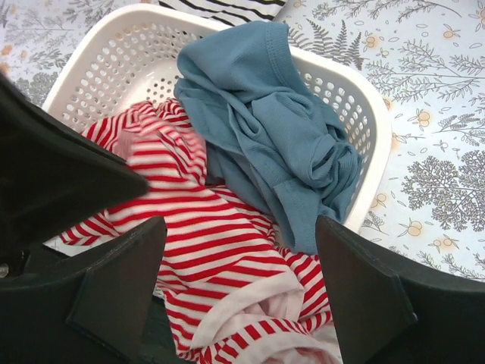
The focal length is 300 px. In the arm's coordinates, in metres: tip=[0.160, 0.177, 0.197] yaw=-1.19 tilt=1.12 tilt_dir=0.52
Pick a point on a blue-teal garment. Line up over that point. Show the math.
Blue-teal garment: at (273, 129)
Going straight down, the gripper lands at: (280, 236)
Gap right in the image: about 0.001 m
Gap up in the image: about 0.091 m
Image right, in the arm's axes = (cos(yaw), sin(yaw)) = (cos(-1.19), sin(-1.19)) = (0.372, -0.928)
Image up, in the arm's axes = (-sin(yaw), cos(yaw)) = (0.928, 0.372)
Move = gap right * image right + gap up * image up = 0.001 * (0.372, -0.928) + 0.091 * (0.928, 0.372) = (0.085, 0.033) m
Target = tip + move = (0.160, 0.177) + (0.085, 0.033) = (0.245, 0.210) m
Distance to move = sqrt(0.085^2 + 0.033^2) = 0.091 m
Lined up already (within 0.02 m)? 0.091 >= 0.02, so no
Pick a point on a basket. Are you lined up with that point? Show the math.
Basket: at (106, 45)
Going straight down, the gripper lands at: (280, 236)
Gap right in the image: about -0.200 m
Gap up in the image: about 0.229 m
Image right, in the arm's axes = (cos(yaw), sin(yaw)) = (cos(-1.19), sin(-1.19)) = (0.372, -0.928)
Image up, in the arm's axes = (-sin(yaw), cos(yaw)) = (0.928, 0.372)
Move = gap right * image right + gap up * image up = -0.200 * (0.372, -0.928) + 0.229 * (0.928, 0.372) = (0.138, 0.271) m
Target = tip + move = (0.160, 0.177) + (0.138, 0.271) = (0.298, 0.448) m
Distance to move = sqrt(0.138^2 + 0.271^2) = 0.304 m
Lined up (within 0.02 m)? 0.304 >= 0.02, so no
